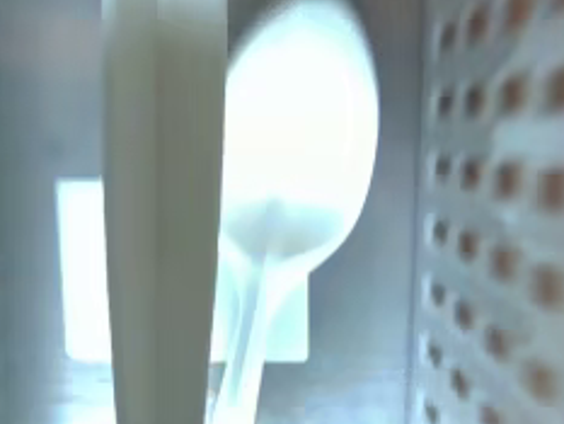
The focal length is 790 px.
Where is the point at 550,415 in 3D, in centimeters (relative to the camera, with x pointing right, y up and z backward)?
(6.4, -5.0, -19.9)

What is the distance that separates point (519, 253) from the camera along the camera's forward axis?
19.6 centimetres

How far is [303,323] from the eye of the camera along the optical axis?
0.19 m

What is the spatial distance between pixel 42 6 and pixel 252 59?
54 millimetres

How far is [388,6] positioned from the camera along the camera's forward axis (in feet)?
0.62

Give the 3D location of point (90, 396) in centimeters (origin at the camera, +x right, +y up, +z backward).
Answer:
(-4.9, -4.7, -19.4)

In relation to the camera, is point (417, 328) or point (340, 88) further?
point (417, 328)

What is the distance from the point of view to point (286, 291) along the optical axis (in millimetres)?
190

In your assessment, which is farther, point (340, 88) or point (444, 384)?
point (444, 384)

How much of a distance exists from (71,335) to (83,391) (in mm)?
15

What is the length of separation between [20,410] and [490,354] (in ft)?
0.39

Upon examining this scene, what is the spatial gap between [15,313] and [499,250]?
118 millimetres

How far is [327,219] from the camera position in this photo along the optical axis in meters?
0.18

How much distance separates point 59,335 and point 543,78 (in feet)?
0.42

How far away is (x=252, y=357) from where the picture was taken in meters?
0.19

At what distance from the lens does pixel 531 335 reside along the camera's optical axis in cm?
19.7

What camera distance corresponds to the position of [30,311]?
19.0 centimetres

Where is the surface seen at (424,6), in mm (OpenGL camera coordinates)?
(31, 46, -191)

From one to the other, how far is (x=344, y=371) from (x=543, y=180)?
0.06 metres

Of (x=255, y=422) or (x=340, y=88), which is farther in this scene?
(x=255, y=422)

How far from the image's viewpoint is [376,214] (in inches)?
7.62
